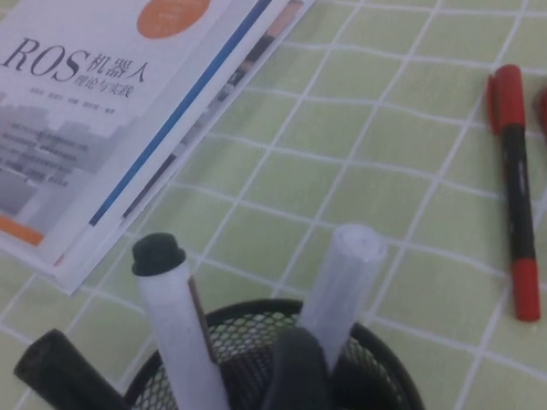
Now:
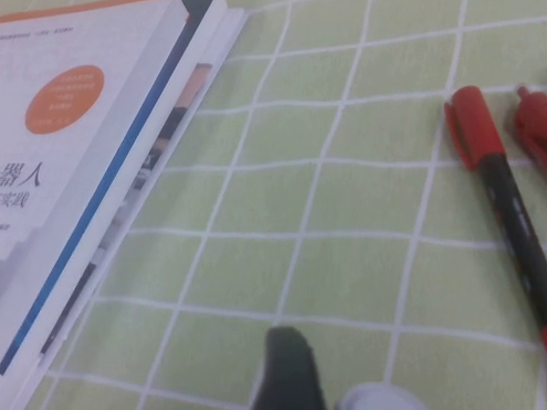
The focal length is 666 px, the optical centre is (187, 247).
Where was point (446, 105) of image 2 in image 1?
[490, 77]
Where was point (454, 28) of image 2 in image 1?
[517, 11]
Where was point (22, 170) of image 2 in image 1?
[130, 66]
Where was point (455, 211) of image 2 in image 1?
[474, 164]
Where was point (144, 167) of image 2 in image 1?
[229, 82]
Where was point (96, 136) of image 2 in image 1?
[196, 49]
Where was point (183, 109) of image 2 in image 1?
[271, 38]
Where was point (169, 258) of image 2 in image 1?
[237, 161]
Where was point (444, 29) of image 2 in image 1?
[508, 10]
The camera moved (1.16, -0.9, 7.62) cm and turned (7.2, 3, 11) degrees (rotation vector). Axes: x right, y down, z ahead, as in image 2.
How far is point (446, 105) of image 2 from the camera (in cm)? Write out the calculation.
In image 1: (490, 77)
Lens distortion: small
Without the rotation = (490, 77) rotated by (-7.2, -3, -11) degrees = (413, 118)
Disparity in x = 413 − 446 = -33 px
Pixels from centre = 413 − 187 = 226 px
Depth = (focal length × move right − pixels from centre × move ahead) / disparity = (666 × 1.16 − 226 × 7.62) / (-33) = (772.56 − 1722.12) / (-33) = -949.56 / (-33) = 28.8 cm
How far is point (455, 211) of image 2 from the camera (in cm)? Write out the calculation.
In image 1: (474, 164)
Lens distortion: small
Without the rotation = (474, 164) rotated by (-7.2, -3, -11) degrees = (418, 200)
Disparity in x = 418 − 455 = -37 px
Pixels from centre = 418 − 187 = 231 px
Depth = (focal length × move right − pixels from centre × move ahead) / disparity = (666 × 1.16 − 231 × 7.62) / (-37) = (772.56 − 1760.22) / (-37) = -987.66 / (-37) = 26.7 cm
